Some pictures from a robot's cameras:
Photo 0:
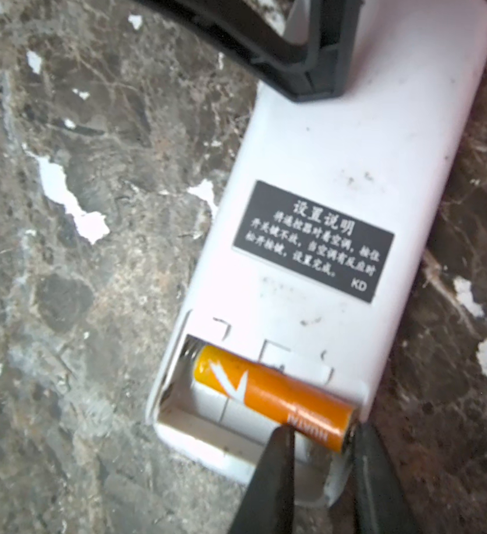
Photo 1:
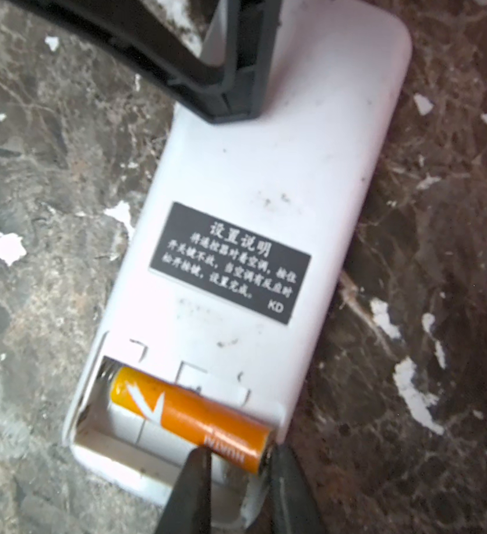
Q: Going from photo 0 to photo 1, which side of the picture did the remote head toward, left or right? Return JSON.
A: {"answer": "left"}
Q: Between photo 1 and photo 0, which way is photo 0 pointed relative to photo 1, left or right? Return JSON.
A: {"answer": "left"}
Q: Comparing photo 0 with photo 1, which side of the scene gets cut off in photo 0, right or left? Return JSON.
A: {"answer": "right"}
